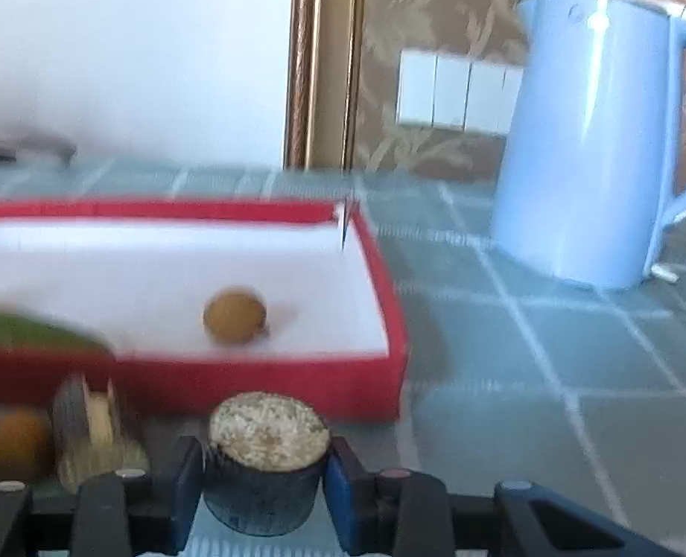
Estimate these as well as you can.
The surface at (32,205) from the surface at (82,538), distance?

The real-world distance between the surface at (32,205) and the surface at (82,538) is approximately 352 mm.

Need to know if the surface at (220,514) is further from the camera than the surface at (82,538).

Yes.

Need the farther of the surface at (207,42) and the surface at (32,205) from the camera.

Given the surface at (207,42) and the surface at (32,205), the farther one from the lens is the surface at (207,42).

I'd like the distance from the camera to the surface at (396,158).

Along the camera's viewing axis, the surface at (396,158) is 682 mm out.

